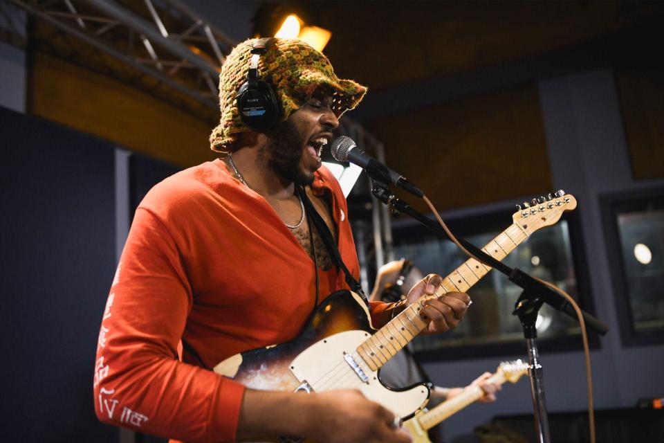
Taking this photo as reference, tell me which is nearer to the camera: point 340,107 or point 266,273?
point 266,273

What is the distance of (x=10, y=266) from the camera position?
9.20ft

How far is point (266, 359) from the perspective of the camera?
1.44 metres

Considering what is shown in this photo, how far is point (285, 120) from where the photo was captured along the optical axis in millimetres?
1638

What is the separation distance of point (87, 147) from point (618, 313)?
4.80 metres

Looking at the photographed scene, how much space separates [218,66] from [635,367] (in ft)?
15.1

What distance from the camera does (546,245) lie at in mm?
5332

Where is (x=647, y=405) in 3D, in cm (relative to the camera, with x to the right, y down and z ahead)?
(250, 146, 406)

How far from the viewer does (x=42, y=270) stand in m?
2.97

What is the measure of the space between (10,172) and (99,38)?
116cm

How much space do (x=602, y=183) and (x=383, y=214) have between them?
220 centimetres

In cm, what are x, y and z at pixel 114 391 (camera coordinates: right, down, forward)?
(-47, 37, 111)

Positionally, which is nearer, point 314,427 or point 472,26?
point 314,427

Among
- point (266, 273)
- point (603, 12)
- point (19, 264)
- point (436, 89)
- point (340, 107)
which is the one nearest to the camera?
point (266, 273)

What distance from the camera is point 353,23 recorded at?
523cm

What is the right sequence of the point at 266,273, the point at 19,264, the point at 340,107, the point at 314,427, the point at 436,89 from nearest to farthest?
the point at 314,427 → the point at 266,273 → the point at 340,107 → the point at 19,264 → the point at 436,89

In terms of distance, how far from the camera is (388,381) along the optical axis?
3432 millimetres

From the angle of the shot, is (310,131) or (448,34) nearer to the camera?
(310,131)

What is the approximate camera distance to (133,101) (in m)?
4.05

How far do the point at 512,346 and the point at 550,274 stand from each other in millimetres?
844

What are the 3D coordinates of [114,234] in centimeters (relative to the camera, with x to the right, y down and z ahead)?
(-149, 9, 351)

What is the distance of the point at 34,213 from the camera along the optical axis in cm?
297

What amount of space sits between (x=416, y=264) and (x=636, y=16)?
314cm
